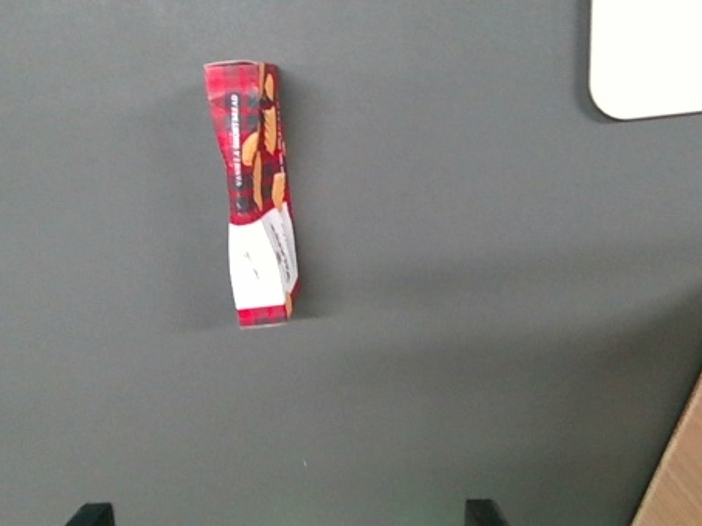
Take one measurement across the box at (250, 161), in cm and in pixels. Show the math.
Actual size ≈ 21.9 cm
Endpoints: (240, 60), (266, 324)
Size in pixels = √((266 − 240)² + (324 − 60)²) = 265 px
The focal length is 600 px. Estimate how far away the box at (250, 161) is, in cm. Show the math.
Distance = focal length × actual size / size in pixels = 600 × 21.9 / 265 = 49.6 cm
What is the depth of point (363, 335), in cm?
62.1
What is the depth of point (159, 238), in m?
0.59
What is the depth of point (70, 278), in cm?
60.2
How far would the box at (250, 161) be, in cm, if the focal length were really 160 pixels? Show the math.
Distance = focal length × actual size / size in pixels = 160 × 21.9 / 265 = 13.2 cm
